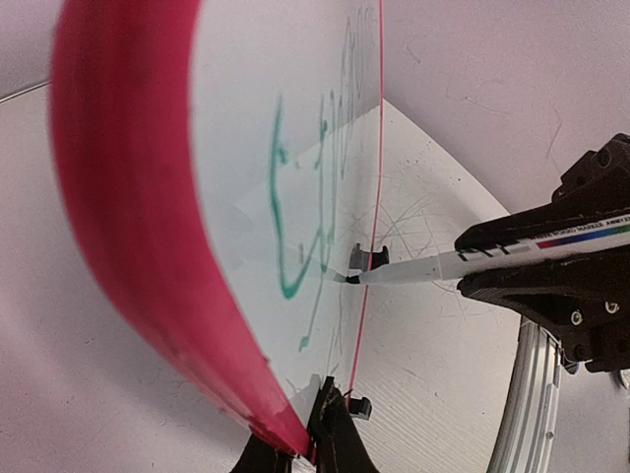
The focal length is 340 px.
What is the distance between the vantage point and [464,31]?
0.512 m

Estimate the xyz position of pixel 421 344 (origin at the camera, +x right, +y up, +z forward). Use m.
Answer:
(0.123, -0.122, 0.330)

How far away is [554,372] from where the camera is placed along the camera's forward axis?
381mm

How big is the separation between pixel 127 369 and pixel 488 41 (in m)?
0.715

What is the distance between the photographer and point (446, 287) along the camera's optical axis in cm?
39.8

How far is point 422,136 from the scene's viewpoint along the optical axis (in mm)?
624

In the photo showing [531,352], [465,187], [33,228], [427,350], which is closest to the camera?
[33,228]

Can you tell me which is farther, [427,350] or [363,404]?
[427,350]

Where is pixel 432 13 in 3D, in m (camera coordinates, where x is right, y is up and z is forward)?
(0.245, 0.422, 0.527)

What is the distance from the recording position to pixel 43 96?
1.017 feet

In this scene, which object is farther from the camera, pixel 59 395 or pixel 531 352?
pixel 531 352

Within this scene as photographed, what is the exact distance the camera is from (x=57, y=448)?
5.92 inches

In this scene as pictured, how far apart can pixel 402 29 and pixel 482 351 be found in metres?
0.601

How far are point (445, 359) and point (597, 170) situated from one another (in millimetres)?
279

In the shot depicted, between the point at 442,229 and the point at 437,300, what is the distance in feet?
0.422

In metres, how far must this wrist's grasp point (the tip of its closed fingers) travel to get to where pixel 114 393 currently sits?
0.182

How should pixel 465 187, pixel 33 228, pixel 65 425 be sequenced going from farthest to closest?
pixel 465 187 → pixel 33 228 → pixel 65 425

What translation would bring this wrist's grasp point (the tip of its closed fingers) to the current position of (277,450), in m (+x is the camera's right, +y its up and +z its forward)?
(-0.007, 0.003, -0.031)

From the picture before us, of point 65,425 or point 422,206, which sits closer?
point 65,425

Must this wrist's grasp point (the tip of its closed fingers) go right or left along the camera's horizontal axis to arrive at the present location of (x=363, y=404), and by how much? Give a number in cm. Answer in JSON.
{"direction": "right", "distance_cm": 4.5}

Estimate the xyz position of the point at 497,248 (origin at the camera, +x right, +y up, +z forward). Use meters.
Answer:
(0.063, -0.006, 0.098)

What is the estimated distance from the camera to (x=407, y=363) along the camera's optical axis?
30.9cm

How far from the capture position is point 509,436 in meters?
0.294

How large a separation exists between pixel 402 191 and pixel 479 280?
1.281ft

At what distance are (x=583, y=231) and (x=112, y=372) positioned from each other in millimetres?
281

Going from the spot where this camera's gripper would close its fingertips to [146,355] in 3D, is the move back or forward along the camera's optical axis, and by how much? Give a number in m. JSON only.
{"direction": "forward", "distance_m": 0.126}

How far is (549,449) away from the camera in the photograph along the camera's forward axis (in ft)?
0.961
